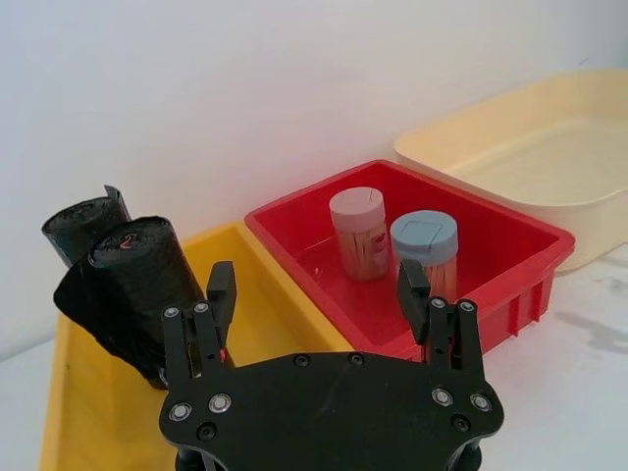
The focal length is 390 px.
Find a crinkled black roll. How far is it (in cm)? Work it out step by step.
Pixel: (83, 222)
Edges: (54, 247), (121, 194)
Apparent size = sqrt((121 - 54)**2 + (247 - 194)**2) = 85 px
Real size ~ 5.3 cm
Depth = focal length * real size / apparent size = 390 * 5.3 / 85 = 24.3 cm
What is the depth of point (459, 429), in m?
0.10
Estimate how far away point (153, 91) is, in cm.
36.7
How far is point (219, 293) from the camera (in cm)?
15.8
